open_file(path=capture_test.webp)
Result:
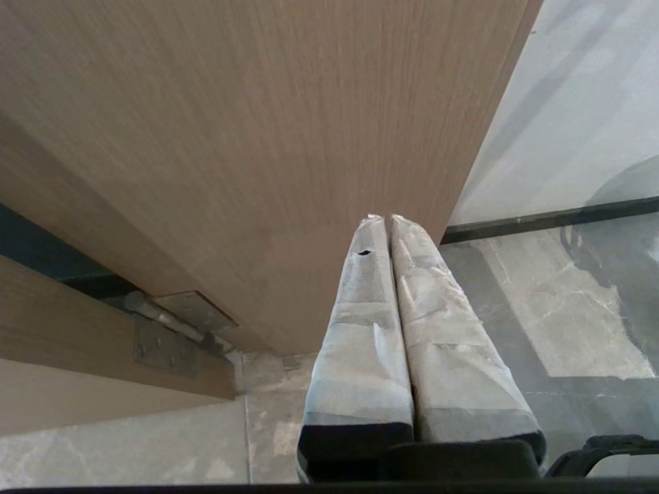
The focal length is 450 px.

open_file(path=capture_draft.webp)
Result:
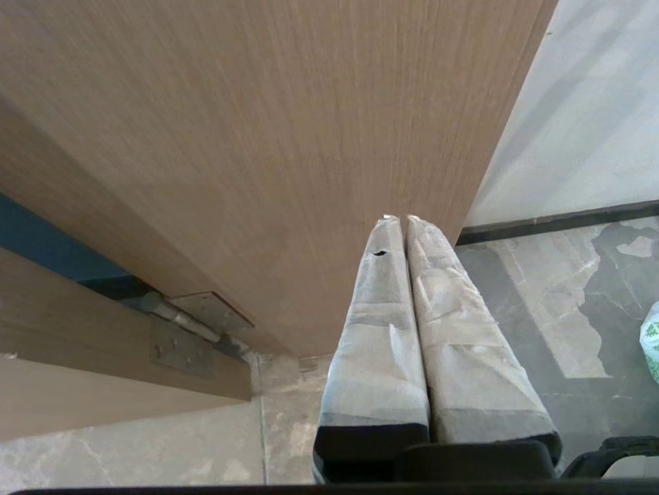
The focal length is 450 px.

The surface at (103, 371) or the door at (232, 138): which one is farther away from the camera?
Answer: The surface at (103, 371).
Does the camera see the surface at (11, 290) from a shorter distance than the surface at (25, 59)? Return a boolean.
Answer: False
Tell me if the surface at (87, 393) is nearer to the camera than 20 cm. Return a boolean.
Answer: False
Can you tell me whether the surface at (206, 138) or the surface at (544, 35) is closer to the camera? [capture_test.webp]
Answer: The surface at (206, 138).
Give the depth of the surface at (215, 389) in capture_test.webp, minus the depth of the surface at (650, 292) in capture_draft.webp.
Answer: -9.9 cm.
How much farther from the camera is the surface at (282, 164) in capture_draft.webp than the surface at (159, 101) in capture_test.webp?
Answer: 4.6 cm.
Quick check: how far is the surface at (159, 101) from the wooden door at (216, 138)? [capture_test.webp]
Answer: 2.8 cm.
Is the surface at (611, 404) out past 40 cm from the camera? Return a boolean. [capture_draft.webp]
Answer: True
